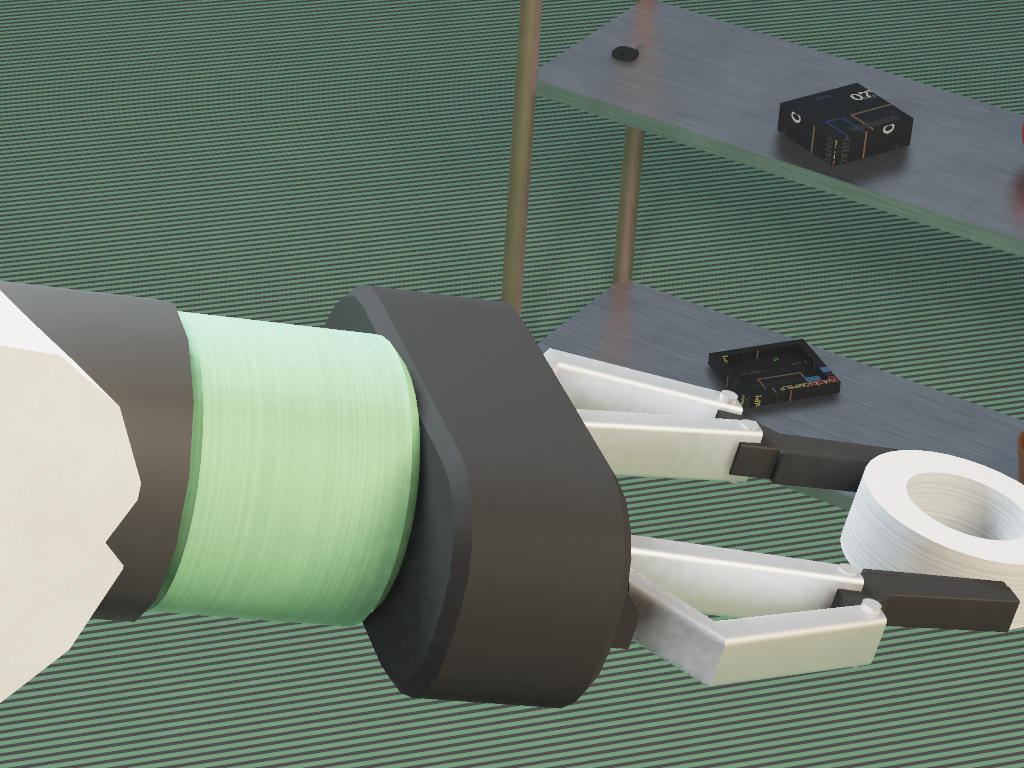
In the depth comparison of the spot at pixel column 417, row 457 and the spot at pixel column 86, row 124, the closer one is the spot at pixel column 417, row 457.
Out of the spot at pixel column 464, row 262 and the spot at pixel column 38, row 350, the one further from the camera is the spot at pixel column 464, row 262.
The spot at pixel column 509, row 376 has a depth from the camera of 72.8 cm.
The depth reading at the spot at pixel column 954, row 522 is 80.3 cm.
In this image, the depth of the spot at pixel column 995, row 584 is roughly 76.0 cm.
